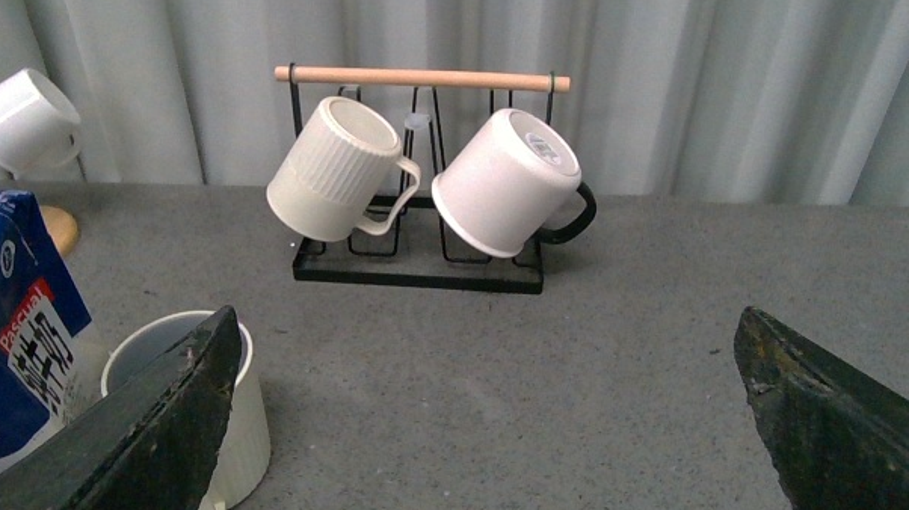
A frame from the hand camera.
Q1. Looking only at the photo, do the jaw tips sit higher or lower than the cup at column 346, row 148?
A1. lower

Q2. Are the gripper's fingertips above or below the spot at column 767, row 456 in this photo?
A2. above

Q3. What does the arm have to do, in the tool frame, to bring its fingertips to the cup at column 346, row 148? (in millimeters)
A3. left 70 millimeters / down 134 millimeters / forward 334 millimeters

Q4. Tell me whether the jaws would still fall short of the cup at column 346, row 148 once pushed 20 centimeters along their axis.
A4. yes

